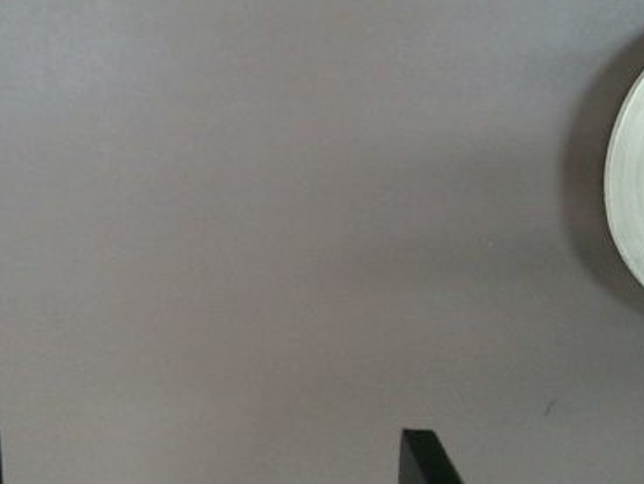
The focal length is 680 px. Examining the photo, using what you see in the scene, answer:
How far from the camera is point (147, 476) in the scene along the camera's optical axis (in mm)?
671

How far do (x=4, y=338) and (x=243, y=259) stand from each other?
0.799 feet

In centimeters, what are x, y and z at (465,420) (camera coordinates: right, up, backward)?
(13.9, -17.5, -69.4)

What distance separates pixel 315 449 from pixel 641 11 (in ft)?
1.662

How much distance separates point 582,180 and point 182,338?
402 mm

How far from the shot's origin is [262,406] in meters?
0.667

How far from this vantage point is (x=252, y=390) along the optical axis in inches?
26.10

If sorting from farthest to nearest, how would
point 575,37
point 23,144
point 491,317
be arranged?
point 491,317
point 575,37
point 23,144

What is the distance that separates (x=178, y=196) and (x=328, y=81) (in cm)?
17.1

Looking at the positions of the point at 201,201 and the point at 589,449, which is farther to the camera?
the point at 589,449

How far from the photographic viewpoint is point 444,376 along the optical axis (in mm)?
681

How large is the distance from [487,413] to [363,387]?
0.414 feet

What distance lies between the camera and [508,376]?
0.689m

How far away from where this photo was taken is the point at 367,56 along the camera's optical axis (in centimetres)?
60.5

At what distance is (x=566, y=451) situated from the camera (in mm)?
713

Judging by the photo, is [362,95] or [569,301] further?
[569,301]

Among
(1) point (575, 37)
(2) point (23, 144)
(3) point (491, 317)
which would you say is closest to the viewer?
(2) point (23, 144)

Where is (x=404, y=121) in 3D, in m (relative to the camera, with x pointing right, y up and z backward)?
(0.073, 0.110, -0.622)

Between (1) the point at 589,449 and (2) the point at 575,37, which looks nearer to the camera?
(2) the point at 575,37

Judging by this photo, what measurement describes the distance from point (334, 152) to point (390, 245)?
0.102 m

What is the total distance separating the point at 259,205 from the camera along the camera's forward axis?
24.52 inches

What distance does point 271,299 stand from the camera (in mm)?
645

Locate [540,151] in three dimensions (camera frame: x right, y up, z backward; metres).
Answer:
(0.198, 0.084, -0.643)
